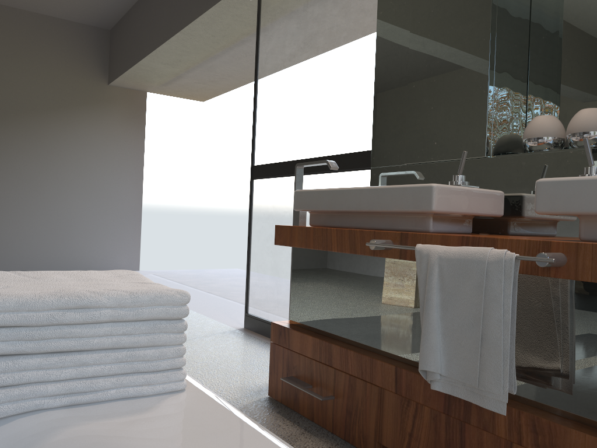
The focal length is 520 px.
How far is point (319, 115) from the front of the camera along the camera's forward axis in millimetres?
5331

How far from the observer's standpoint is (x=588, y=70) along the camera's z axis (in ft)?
5.84

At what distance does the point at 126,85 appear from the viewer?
6394 mm

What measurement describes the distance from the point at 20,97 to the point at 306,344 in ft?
17.8

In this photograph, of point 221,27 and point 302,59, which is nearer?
point 221,27

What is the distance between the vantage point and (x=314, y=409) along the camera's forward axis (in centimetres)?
187

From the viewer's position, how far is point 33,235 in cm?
599

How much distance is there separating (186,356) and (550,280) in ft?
6.45

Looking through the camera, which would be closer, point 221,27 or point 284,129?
point 221,27

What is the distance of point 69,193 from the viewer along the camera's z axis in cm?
620

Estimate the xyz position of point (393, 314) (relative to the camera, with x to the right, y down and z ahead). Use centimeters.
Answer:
(30, 30, 163)

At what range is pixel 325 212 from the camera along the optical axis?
6.64 feet

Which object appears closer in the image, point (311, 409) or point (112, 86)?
point (311, 409)

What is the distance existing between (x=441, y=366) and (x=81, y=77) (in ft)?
20.2

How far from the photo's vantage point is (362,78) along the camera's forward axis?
5.02m

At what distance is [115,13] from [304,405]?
541 centimetres

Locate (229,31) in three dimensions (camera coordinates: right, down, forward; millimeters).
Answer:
(-584, -1592, 4404)

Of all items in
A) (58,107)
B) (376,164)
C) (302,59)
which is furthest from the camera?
(302,59)

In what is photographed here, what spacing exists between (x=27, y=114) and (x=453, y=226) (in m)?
5.71

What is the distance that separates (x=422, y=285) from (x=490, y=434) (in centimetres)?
39

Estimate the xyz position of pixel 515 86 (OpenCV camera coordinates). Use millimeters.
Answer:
(808, -491, 1923)

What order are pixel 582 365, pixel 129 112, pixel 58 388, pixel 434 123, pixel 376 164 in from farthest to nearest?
pixel 129 112
pixel 376 164
pixel 434 123
pixel 582 365
pixel 58 388

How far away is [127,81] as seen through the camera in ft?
20.4
